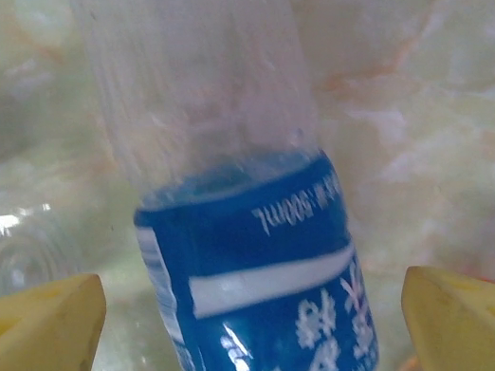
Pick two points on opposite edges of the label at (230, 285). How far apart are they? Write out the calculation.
Physical span: about 5.5 cm
Endpoints: (160, 304), (356, 254)
Apparent span = sqrt((356 - 160)^2 + (304 - 254)^2) = 202 px
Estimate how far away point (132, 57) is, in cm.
14.6
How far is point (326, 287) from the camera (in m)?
0.093
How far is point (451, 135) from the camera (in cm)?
14.9
